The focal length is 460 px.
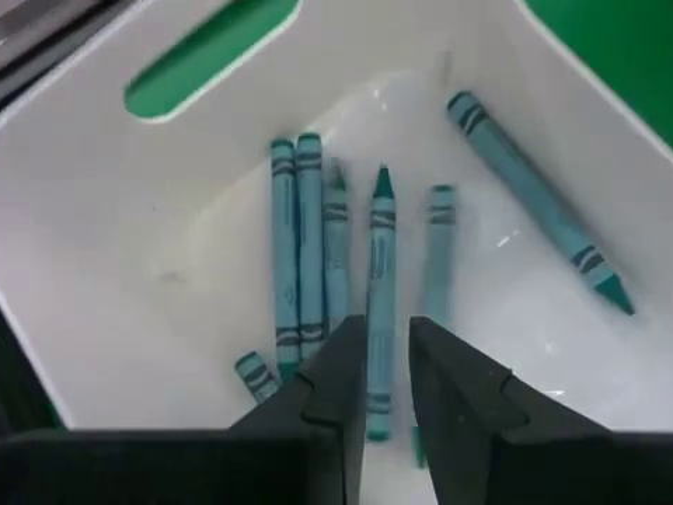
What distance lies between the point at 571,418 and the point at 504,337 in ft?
0.32

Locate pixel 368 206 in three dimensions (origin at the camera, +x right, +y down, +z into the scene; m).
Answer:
(0.012, -0.017, 0.168)

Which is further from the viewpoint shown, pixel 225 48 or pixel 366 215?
pixel 225 48

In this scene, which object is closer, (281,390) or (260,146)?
(281,390)

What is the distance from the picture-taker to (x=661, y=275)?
144mm

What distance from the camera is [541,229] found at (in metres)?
0.16

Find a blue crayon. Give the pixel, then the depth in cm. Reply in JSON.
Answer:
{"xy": [380, 267], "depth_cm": 15.3}

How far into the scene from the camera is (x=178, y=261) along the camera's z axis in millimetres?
173

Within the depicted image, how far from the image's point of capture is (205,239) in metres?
0.17

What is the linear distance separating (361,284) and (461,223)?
42 mm

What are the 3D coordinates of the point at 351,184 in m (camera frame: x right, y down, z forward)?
(0.006, -0.025, 0.170)

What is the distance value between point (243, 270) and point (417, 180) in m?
0.07

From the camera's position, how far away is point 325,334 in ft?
0.52

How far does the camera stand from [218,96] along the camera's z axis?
0.14 meters

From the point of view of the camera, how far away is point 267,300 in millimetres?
167

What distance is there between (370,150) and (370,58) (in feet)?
0.11

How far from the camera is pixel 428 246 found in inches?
6.33
